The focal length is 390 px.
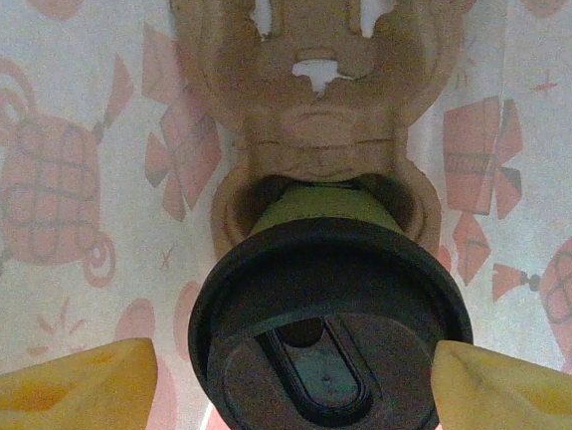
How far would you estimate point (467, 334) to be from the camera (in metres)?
0.100

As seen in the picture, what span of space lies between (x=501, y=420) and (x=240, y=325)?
5.2 cm

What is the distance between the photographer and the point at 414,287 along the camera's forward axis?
0.317ft

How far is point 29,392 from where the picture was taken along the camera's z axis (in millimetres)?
71

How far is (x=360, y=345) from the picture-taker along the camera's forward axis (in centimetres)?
8.9

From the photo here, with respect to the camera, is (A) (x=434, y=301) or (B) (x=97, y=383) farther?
(A) (x=434, y=301)

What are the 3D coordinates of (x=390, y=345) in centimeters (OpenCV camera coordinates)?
(2.4, 3.0, 8.8)

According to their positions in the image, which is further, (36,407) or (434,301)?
(434,301)

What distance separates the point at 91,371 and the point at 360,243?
6.4 cm

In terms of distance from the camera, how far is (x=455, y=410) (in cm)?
8.2

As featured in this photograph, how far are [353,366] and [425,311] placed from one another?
0.071 ft

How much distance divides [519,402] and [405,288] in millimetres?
35

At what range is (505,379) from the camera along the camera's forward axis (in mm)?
70

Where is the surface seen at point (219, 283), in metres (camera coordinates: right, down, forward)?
(-0.017, 0.017, 0.098)

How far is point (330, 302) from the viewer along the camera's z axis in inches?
3.28

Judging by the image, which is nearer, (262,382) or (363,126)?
(262,382)

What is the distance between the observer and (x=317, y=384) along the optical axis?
3.75 inches

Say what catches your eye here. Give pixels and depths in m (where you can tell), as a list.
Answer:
- coffee (326, 319): 0.087 m
- tray (316, 70)
